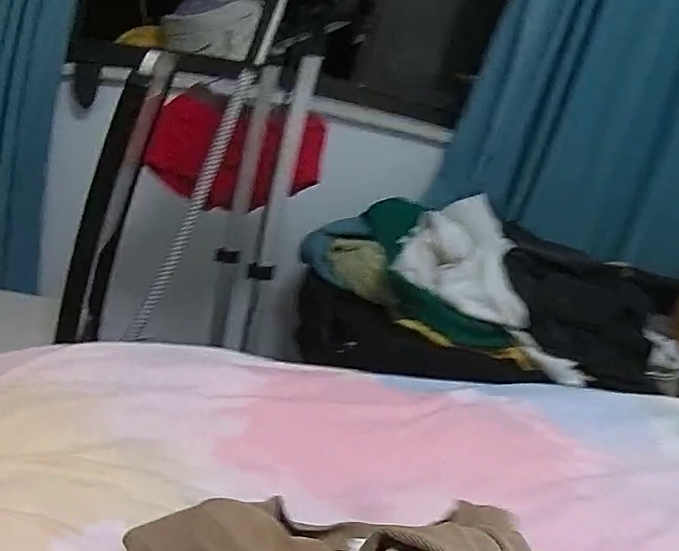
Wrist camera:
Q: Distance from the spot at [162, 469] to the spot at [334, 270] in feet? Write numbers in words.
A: four feet
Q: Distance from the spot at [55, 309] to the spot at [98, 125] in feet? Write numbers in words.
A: two feet
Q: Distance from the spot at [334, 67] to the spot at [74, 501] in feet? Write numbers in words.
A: six feet
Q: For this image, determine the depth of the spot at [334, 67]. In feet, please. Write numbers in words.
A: six feet
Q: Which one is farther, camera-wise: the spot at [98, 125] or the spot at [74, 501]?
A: the spot at [98, 125]
